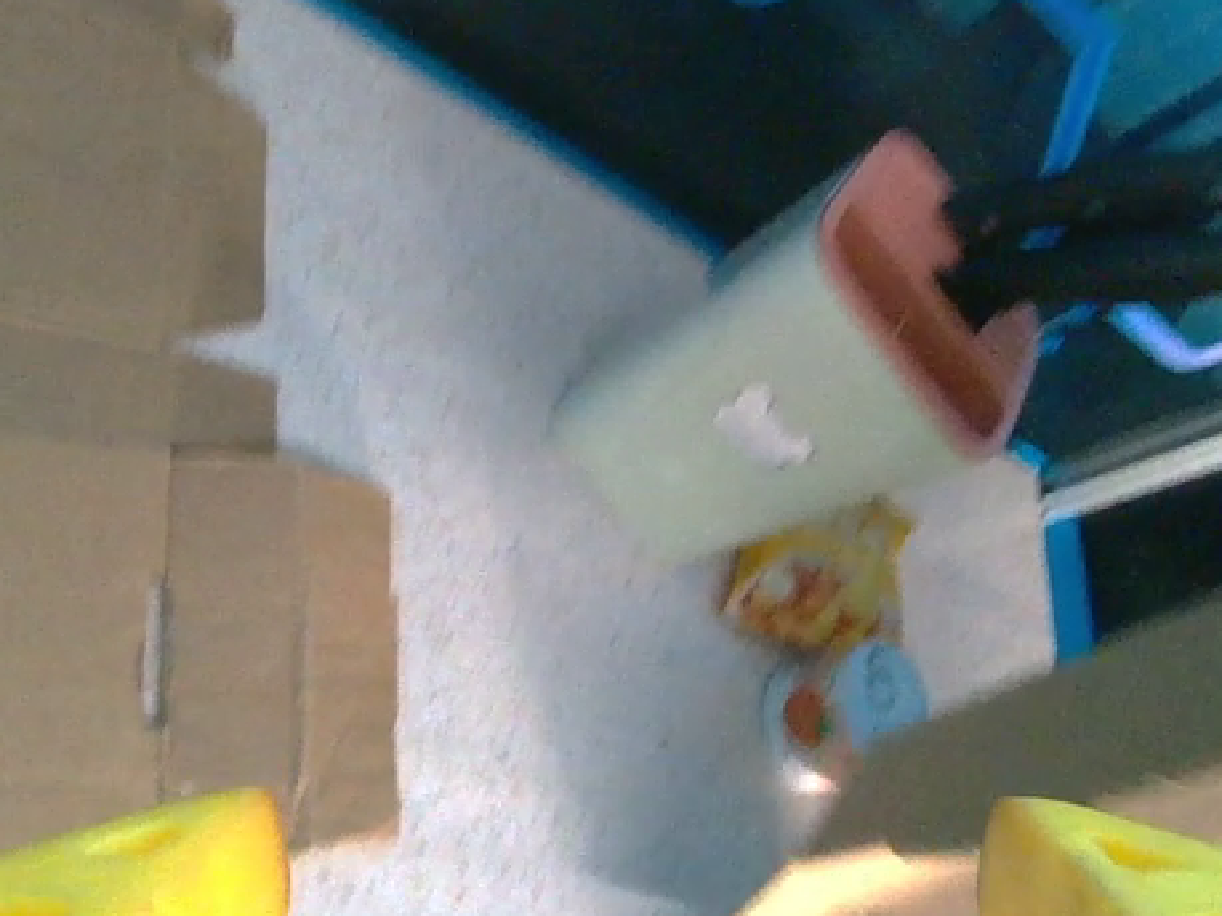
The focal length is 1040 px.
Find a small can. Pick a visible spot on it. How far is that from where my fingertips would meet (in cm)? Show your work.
Where the fingertips would meet: at (631, 850), depth ≈ 9.3 cm
Small can: at (834, 704), depth ≈ 55.0 cm
Forward = object depth - fingertip depth = 55.0 - 9.3 = 45.7 cm
Right of the fingertips ≈ 11.4 cm
Down from the fingertips ≈ 9.0 cm
Straight-line distance = √(forward² + right² + down²) = √(45.7² + 11.4² + 9.0²) = 48.0 cm
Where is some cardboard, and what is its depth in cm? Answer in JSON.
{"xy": [65, 605], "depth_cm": 38.3}
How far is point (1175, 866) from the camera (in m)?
0.075
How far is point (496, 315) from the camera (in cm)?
56.7
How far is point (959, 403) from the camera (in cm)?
46.2
